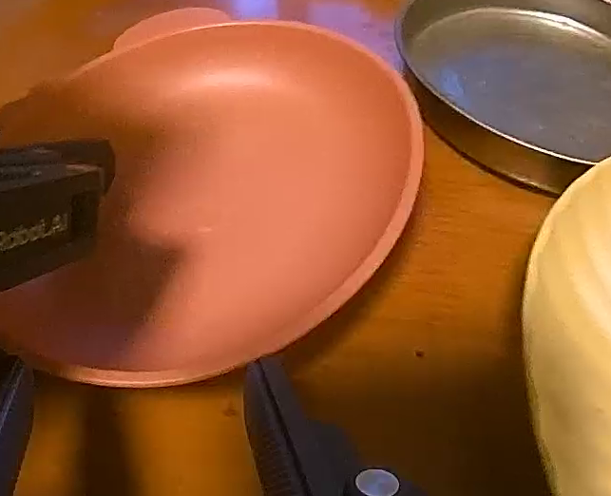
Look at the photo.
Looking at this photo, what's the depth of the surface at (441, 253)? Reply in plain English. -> The surface at (441, 253) has a depth from the camera of 17.8 cm.
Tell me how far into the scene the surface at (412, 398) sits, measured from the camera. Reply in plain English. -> The depth at the surface at (412, 398) is 14.8 cm.
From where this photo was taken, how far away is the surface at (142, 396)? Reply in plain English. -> In this image, the depth of the surface at (142, 396) is roughly 14.8 cm.
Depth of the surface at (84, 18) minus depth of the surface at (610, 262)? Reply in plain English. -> The camera's distance to the surface at (84, 18) is greater than its distance to the surface at (610, 262) by 13.6 cm.
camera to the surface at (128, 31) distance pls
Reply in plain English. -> From where the picture was taken, the surface at (128, 31) is about 27.2 cm away.
